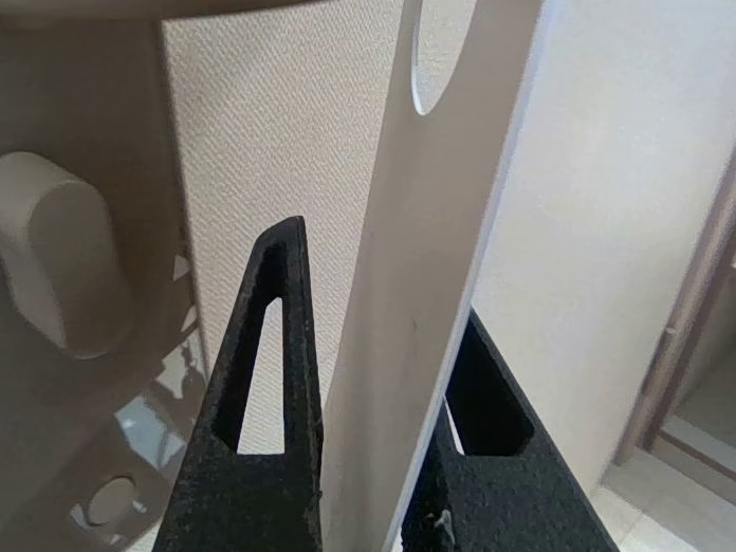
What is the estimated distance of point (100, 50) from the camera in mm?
134

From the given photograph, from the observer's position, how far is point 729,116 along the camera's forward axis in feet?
2.524

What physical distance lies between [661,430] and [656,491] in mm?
113

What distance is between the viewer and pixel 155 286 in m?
0.173

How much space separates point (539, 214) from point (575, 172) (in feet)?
0.159

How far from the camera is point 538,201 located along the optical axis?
48.1 cm

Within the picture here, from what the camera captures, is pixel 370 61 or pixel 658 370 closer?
pixel 370 61

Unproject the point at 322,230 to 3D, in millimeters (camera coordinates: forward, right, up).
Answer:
(286, -20, 19)

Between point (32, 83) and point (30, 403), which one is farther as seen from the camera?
point (30, 403)

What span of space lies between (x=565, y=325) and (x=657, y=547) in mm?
574

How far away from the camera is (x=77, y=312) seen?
0.134 m

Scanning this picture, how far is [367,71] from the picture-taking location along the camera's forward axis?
0.262 m

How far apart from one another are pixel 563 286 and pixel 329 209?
14.15 inches

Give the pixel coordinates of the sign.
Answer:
[436, 235]

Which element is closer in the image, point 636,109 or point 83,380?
point 83,380

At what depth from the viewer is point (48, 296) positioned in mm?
129

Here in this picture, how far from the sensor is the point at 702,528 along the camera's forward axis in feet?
3.487

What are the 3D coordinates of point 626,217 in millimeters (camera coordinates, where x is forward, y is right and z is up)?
(647, 229, 52)
